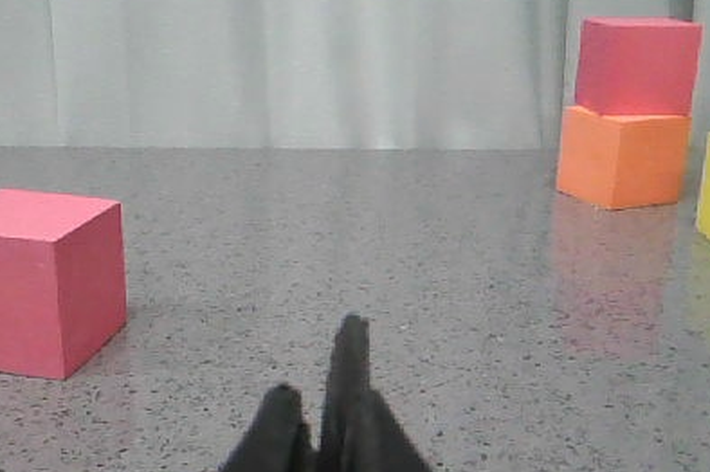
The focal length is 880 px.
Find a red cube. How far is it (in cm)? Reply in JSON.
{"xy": [20, 263], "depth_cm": 35.0}
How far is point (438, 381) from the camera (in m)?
0.365
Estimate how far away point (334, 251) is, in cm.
52.1
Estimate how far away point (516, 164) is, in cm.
72.9
